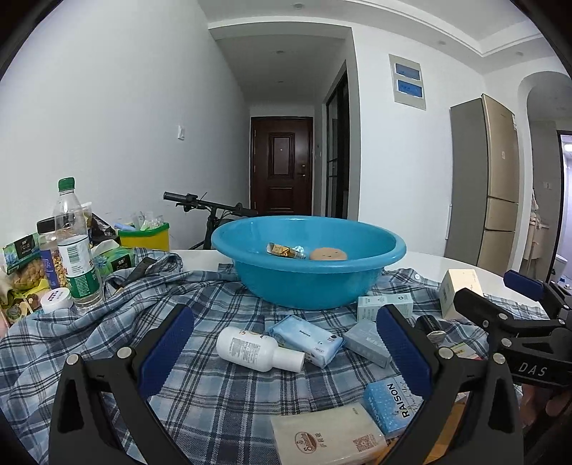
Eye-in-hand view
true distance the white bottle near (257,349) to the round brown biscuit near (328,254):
0.30 m.
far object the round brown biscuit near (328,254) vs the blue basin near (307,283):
The round brown biscuit.
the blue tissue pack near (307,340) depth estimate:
0.22 m.
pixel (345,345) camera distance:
0.23 m.
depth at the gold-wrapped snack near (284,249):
0.43 m.
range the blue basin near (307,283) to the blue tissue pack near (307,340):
0.07 m.
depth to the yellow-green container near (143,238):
0.44 m.
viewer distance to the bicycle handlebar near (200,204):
0.90 m.
